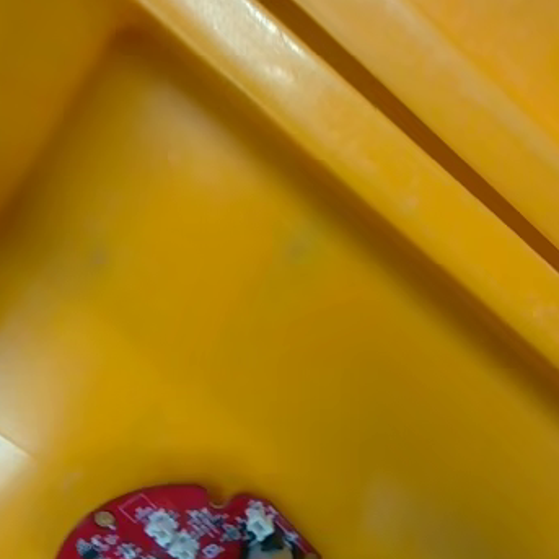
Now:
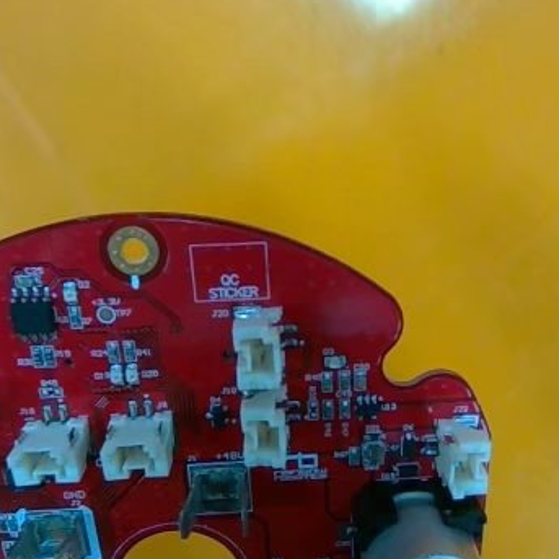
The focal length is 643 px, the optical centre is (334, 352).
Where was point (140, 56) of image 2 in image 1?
[87, 417]
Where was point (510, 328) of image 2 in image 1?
[334, 485]
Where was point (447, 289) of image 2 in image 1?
[290, 477]
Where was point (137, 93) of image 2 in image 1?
[92, 434]
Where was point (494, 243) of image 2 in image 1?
[305, 446]
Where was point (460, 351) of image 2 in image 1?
[311, 505]
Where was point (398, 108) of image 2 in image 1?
[224, 399]
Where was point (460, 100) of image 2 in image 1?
[255, 384]
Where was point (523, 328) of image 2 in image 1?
[342, 483]
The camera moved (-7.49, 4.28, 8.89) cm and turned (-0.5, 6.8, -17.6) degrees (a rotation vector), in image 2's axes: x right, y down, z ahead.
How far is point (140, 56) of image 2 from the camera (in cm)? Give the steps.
Match in image 1: (87, 417)
Lens distortion: small
Without the rotation = (87, 417) rotated by (0.5, -6.8, 17.6) degrees = (-12, 321)
Shift in y = 321 - 56 = 265 px
Pixels from centre = 321 - 352 = -31 px
Depth = (focal length · move down - pixels from centre · move ahead) / shift = (643 · 4.28 - (-31) · 8.89) / 265 = (2752.04 - (-275.59)) / 265 = 3027.63 / 265 = 11.4 cm
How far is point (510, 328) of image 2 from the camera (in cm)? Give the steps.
Match in image 1: (334, 485)
Lens distortion: small
Without the rotation = (334, 485) rotated by (0.5, -6.8, 17.6) degrees = (219, 463)
Shift in x = 219 - 510 = -291 px
Pixels from centre = 219 - 334 = -115 px
Depth = (focal length · move right - pixels from centre · move ahead) / shift = (643 · (-7.49) - (-115) · 8.89) / (-291) = (-4816.07 - (-1022.35)) / (-291) = -3793.72 / (-291) = 13.0 cm
